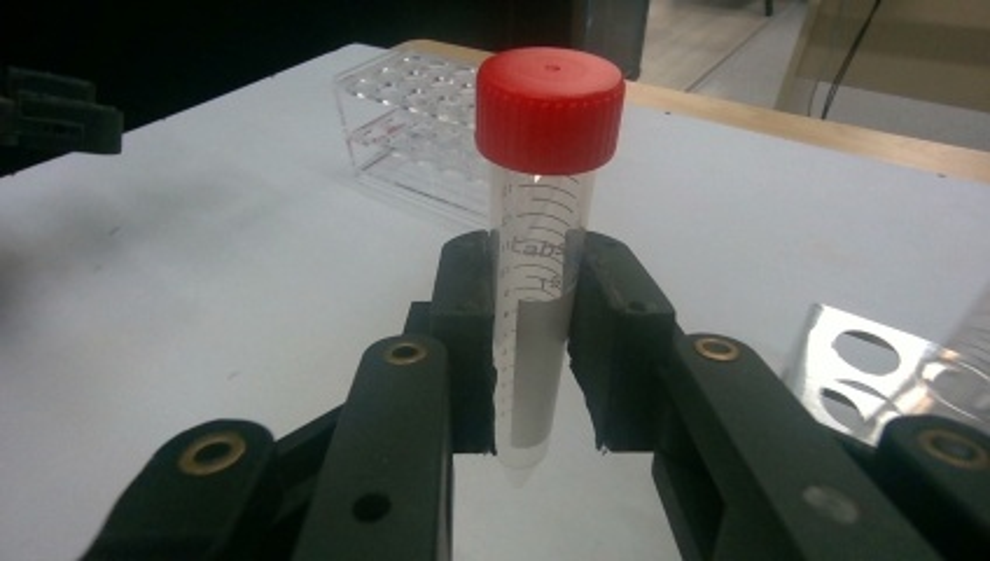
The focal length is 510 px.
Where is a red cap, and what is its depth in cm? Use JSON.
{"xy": [552, 89], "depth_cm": 6.4}
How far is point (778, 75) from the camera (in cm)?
225.0
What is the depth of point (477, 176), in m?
0.323
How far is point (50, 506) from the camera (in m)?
0.205
